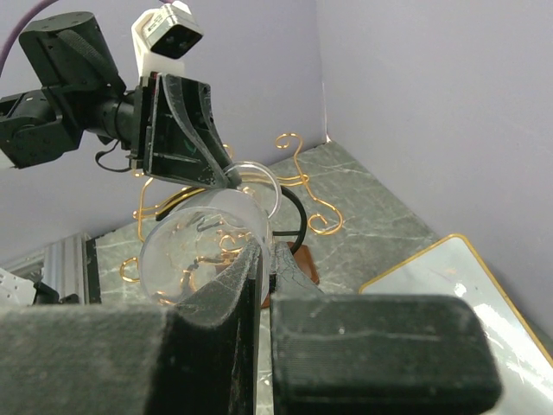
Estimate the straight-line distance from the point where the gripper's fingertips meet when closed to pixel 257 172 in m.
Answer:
0.20

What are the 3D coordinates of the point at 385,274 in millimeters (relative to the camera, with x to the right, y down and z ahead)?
(185, 125, 610)

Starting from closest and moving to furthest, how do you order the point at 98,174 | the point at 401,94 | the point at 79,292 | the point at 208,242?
the point at 208,242, the point at 401,94, the point at 79,292, the point at 98,174

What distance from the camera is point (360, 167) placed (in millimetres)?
905

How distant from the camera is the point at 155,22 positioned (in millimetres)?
311

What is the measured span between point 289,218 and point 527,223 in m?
0.47

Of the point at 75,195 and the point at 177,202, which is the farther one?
the point at 75,195

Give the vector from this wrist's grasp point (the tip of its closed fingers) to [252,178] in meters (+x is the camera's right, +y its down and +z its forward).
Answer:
(-0.027, -0.043, 0.193)

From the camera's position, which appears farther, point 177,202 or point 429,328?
point 177,202

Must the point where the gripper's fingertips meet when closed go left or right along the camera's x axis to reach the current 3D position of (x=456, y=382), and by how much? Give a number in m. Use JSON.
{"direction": "right", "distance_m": 0.018}

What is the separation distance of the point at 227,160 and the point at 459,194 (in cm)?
47.1

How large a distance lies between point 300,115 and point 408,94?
0.36 meters

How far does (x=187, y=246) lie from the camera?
17.4cm

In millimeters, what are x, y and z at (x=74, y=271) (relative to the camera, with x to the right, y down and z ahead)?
(-487, 154, 786)

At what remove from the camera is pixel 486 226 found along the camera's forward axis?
0.59 meters

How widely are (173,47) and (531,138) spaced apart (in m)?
0.46

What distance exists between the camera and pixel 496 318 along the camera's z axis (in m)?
0.47

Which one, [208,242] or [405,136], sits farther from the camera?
[405,136]

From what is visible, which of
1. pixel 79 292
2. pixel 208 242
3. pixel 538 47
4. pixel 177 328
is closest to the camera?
pixel 177 328

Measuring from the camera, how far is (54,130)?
13.77 inches

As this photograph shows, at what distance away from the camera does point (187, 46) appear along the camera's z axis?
0.33m

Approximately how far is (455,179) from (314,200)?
331 millimetres

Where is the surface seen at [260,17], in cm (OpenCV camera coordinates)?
(-4.9, -40.7, 73.5)

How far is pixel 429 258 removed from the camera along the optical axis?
568mm

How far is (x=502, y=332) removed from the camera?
45.4 centimetres

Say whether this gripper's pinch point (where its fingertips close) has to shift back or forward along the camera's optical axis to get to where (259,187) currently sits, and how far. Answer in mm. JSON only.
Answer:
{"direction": "forward", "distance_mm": 191}

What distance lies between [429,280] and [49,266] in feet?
2.74
